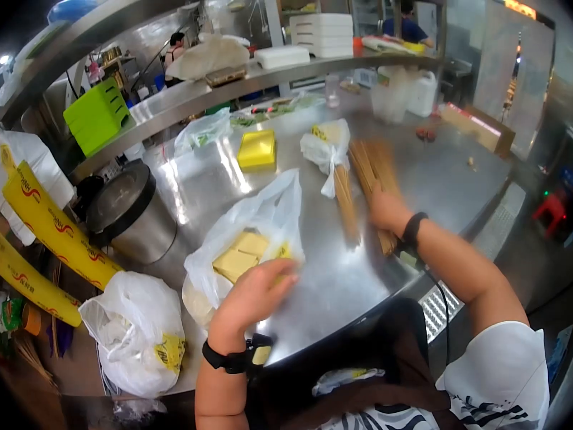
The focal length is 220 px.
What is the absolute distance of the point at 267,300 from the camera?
28.1 centimetres

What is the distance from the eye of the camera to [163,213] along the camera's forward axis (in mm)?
514

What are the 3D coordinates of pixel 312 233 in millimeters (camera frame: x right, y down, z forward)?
(60, 42, 503)

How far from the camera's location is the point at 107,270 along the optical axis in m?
0.37

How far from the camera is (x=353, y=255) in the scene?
0.44 m

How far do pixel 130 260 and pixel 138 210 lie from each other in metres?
0.18

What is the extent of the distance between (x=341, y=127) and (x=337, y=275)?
1.508 feet

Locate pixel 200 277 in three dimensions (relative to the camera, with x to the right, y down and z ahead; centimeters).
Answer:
(-15.5, 11.3, 36.3)

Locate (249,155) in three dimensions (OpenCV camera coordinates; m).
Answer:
(-0.117, -0.189, 0.678)

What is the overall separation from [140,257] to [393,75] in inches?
45.21

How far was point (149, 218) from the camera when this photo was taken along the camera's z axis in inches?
18.24

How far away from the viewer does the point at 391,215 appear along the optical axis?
1.223 feet

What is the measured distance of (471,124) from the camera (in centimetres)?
80.6

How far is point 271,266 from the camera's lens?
1.030 ft

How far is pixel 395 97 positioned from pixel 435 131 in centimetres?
22.8

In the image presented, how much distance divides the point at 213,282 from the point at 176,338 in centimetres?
13.1

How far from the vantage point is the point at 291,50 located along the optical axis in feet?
1.42
